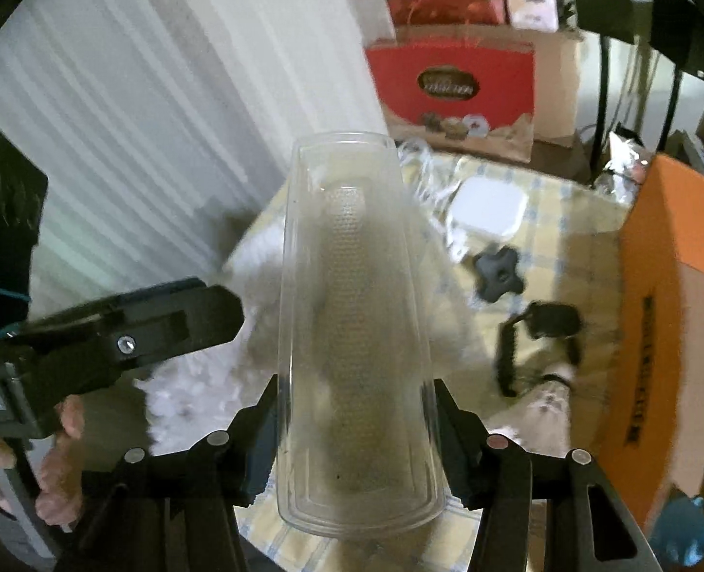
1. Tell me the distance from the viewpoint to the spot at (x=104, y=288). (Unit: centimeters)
38.5 cm.
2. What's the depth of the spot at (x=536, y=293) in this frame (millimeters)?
That's 192 mm.
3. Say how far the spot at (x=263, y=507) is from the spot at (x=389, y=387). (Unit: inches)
Just about 6.0 in.
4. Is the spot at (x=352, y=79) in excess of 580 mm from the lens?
no
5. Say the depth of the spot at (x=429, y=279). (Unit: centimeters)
Roughly 22.6 cm.
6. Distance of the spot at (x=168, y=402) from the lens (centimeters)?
Its depth is about 14.6 cm.
